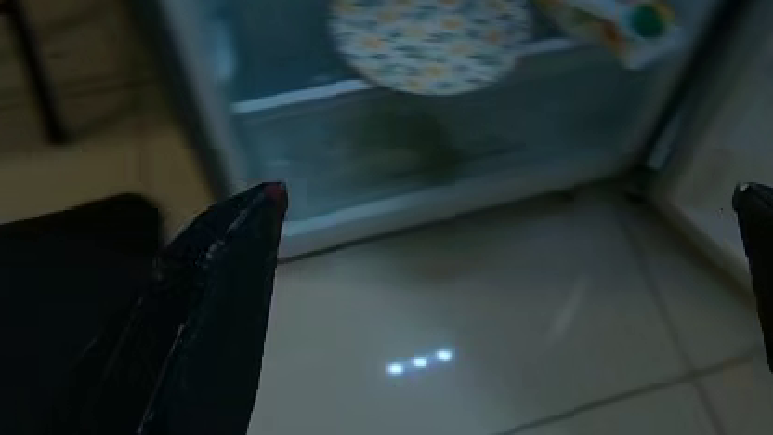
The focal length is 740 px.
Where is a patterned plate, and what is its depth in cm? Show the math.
Location: (424, 21)
Endpoints: (329, 23), (530, 23)
Apparent size = 530 − 329 = 201 px
True size ≈ 15.3 cm
Distance from the camera = focal length × true size ÷ apparent size = 740 × 15.3 ÷ 201 = 56.3 cm
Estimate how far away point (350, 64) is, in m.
0.549
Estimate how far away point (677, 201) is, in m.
0.723
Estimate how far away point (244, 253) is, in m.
0.089
